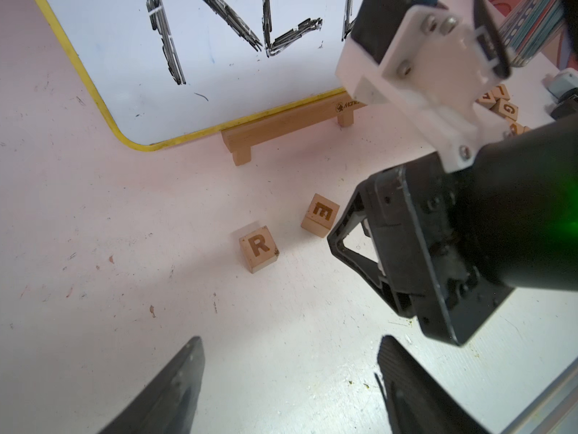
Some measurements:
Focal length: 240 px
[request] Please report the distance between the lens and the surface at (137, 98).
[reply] It's roughly 19.9 cm from the lens.
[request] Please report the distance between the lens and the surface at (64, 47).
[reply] It's roughly 16.4 cm from the lens.
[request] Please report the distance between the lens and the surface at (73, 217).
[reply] It's roughly 24.4 cm from the lens.
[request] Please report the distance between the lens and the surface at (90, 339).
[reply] It's roughly 21.1 cm from the lens.
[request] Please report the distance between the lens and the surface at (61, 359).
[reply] It's roughly 20.4 cm from the lens.
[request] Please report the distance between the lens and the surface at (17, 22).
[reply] It's roughly 32.1 cm from the lens.
